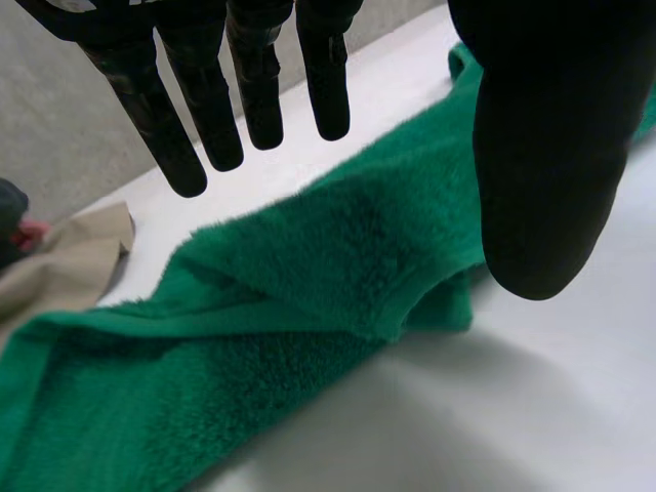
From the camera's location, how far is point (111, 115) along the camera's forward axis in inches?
22.32

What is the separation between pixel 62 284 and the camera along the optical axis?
0.266 meters

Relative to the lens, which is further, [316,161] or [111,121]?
[111,121]

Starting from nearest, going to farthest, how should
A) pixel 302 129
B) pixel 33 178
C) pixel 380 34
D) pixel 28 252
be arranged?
pixel 28 252 < pixel 302 129 < pixel 33 178 < pixel 380 34

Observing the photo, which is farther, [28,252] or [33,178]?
[33,178]

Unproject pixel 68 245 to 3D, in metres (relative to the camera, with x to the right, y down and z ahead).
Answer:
(-0.221, -0.003, 0.339)

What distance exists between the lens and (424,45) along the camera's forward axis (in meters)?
0.555

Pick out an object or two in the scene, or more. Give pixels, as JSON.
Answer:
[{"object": "towel", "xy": [308, 297]}]

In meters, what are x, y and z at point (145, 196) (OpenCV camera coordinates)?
(-0.216, -0.063, 0.472)

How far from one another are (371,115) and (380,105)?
25 millimetres

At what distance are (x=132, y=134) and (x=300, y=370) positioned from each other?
0.555m

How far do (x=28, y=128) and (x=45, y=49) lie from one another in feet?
0.336

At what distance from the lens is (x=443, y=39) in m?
0.537

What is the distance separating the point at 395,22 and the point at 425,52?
0.353 meters

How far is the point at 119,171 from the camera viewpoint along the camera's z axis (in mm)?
591

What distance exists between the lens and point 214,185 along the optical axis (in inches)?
15.62

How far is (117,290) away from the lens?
0.282 metres

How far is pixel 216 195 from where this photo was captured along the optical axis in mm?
368
